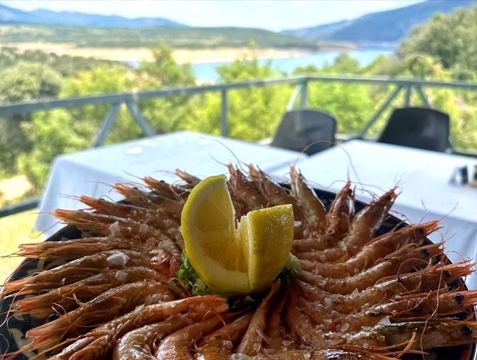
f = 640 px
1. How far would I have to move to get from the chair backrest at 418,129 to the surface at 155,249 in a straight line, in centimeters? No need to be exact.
239
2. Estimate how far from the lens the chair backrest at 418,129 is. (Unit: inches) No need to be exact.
152
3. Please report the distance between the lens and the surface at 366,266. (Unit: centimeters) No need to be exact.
188
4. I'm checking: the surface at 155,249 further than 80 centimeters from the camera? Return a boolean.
True
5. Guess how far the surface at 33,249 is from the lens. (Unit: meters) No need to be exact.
1.87
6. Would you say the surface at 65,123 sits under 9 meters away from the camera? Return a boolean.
True
